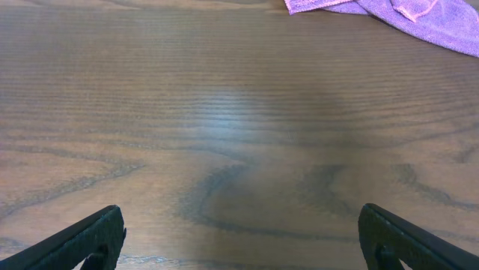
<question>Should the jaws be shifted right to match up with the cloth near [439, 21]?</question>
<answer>yes</answer>
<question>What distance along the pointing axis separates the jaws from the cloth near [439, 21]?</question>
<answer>0.224 m</answer>
